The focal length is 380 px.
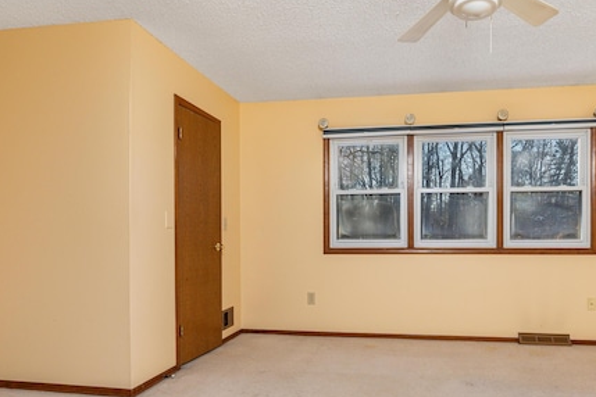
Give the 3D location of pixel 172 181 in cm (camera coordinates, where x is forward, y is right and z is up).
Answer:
(319, -94, 12)

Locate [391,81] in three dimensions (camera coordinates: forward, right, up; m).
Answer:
(3.60, 0.89, 1.08)

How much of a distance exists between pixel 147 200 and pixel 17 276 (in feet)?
3.33

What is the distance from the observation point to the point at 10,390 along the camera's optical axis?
280 centimetres

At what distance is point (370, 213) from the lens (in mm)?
3958

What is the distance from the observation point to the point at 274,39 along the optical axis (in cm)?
295

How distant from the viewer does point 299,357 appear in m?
3.25

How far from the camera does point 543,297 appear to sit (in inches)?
131

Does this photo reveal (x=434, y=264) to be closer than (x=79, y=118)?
No

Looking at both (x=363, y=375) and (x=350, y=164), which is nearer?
(x=363, y=375)

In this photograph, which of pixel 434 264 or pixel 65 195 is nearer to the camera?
pixel 65 195

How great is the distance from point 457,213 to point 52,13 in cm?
350

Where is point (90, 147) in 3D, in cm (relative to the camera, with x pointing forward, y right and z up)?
(282, -134, 32)

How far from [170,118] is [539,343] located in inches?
149

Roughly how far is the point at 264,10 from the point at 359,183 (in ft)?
6.38

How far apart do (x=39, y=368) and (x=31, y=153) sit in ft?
4.81

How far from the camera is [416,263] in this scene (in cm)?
372

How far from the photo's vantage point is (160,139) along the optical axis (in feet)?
10.1

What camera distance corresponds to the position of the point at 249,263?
167 inches

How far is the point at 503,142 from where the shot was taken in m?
3.54

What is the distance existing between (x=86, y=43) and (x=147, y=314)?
1859mm
